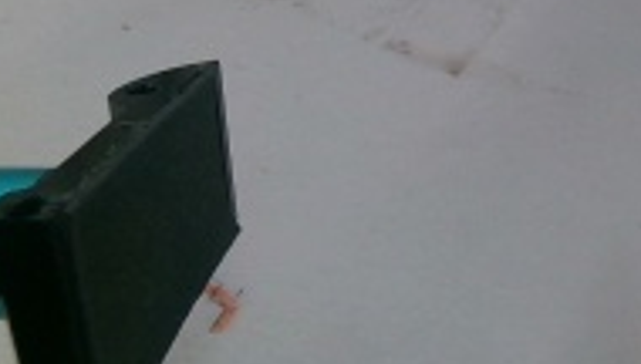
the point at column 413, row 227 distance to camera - 0.163 m
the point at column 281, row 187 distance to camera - 0.171 m
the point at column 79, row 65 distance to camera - 0.198 m
